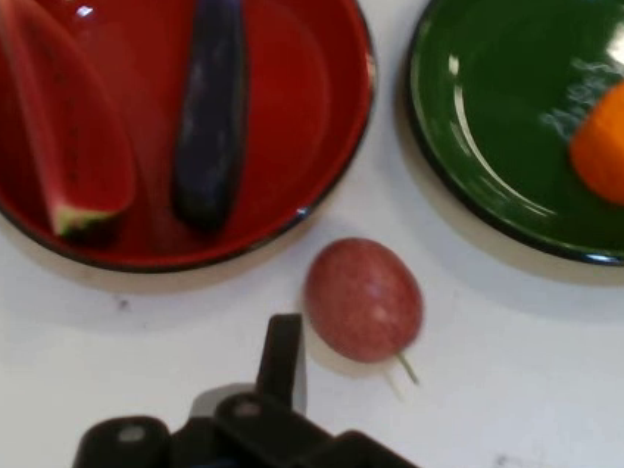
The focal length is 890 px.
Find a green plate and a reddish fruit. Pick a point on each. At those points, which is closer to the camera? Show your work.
Green plate: at (495, 124), depth ~ 53.2 cm
Reddish fruit: at (364, 300), depth ~ 43.6 cm
Compare the depths: 43.6 < 53.2
Answer: reddish fruit
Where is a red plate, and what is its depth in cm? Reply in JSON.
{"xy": [303, 49], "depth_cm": 55.9}
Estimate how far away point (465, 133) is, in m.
0.528
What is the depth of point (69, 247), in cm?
47.6
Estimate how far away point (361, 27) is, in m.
0.529
